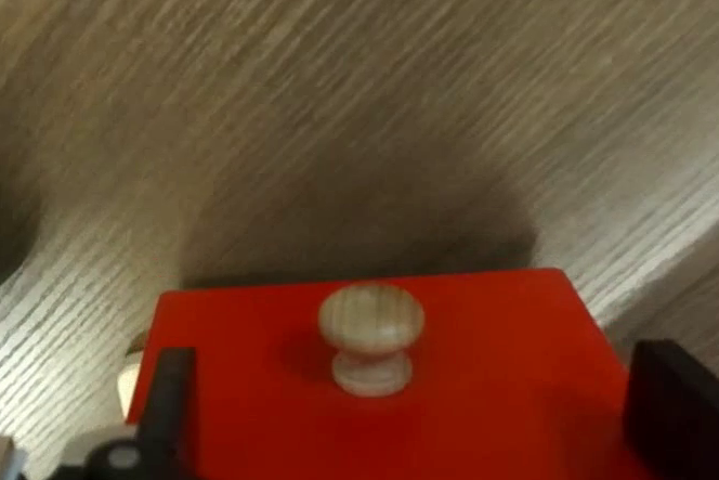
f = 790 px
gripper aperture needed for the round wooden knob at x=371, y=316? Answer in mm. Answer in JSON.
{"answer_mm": 21}
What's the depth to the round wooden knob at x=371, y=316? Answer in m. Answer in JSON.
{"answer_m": 0.186}
